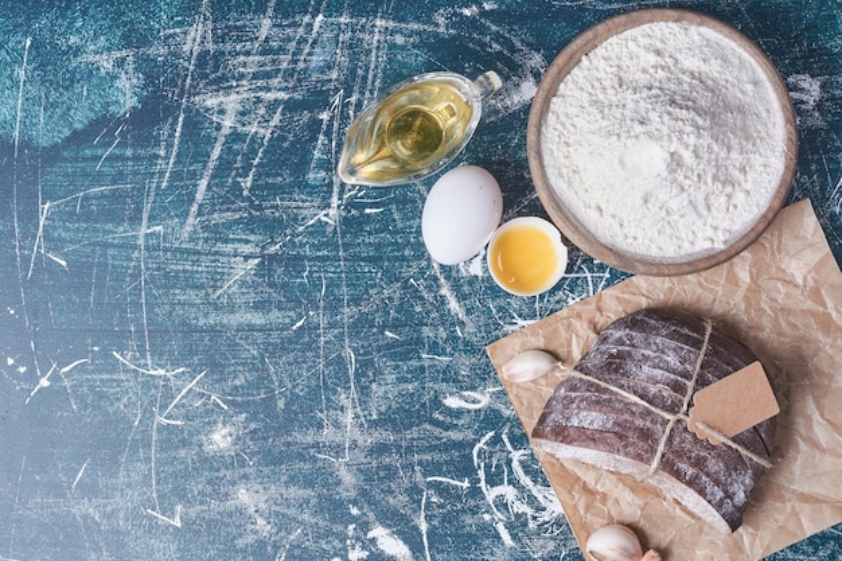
Question: What's the distance from my viewpoint to the white egg?
Answer: Approximately 660 millimetres.

Question: Guess how far the glass oil pitcher is from the lens.
Answer: Close to 685 millimetres.

Question: Guess how far the surface at [759, 424] is from the lens.
Answer: The depth is 642 millimetres.

Question: Let me know the depth of the brown paper tag.
Answer: It's 632 millimetres away.

Question: Estimate the true distance between the dark bread loaf @ [640, 431] and the wooden bowl @ [568, 215].
Answer: That's roughly 124 millimetres.

